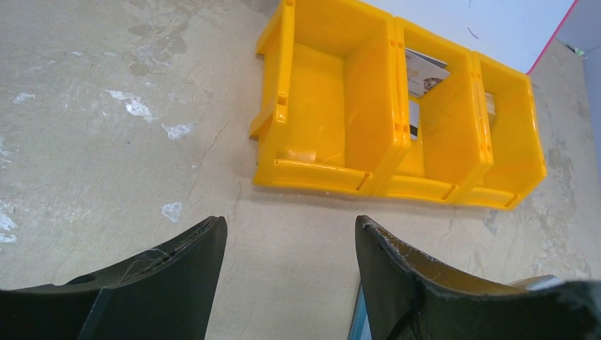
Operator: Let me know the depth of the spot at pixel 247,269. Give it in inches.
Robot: 10.5 in.
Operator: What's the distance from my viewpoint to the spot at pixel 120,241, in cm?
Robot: 22.9 cm.
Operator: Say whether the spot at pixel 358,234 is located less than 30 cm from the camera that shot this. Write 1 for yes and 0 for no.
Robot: 1
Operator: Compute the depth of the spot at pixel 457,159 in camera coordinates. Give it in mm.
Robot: 344 mm.
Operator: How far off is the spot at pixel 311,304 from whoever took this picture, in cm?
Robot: 28.7 cm.
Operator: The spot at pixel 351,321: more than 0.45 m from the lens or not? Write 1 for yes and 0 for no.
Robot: 0
